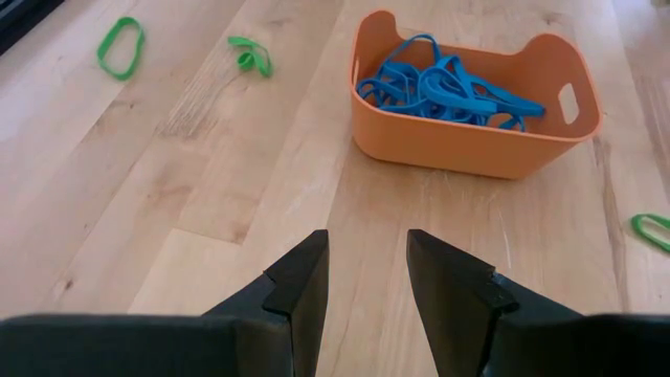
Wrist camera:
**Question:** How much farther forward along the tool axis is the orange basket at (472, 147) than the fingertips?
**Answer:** 0.110m

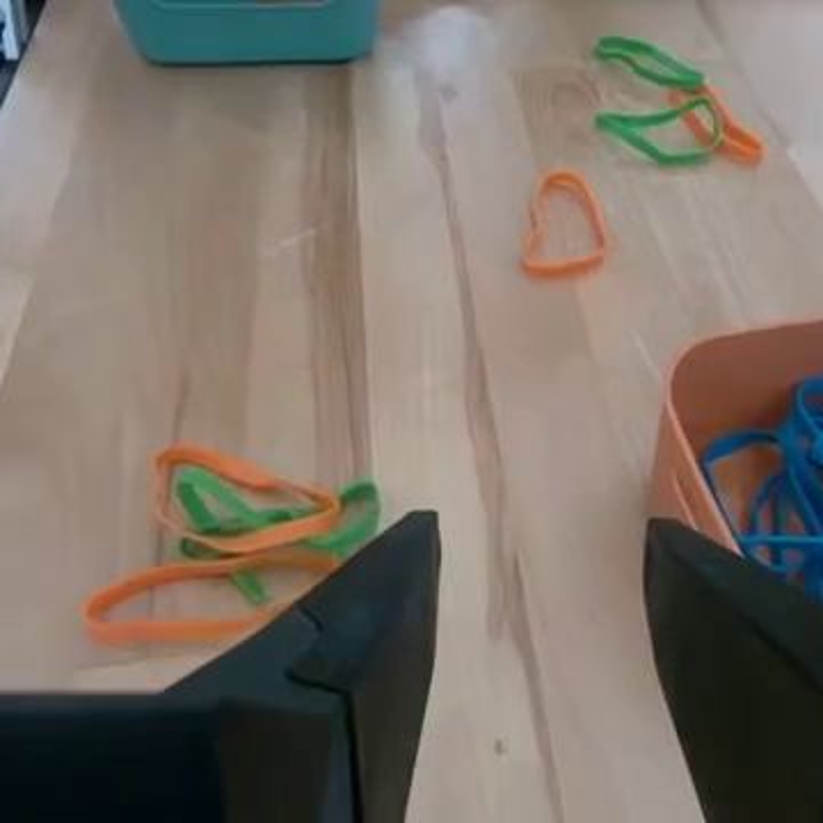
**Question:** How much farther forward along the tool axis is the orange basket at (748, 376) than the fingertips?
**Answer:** 0.151m

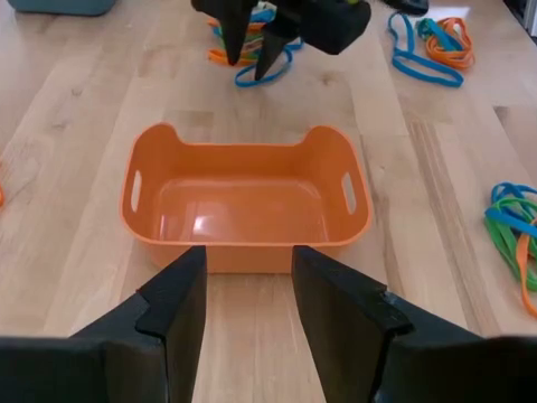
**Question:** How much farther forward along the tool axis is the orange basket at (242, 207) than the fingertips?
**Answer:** 0.173m

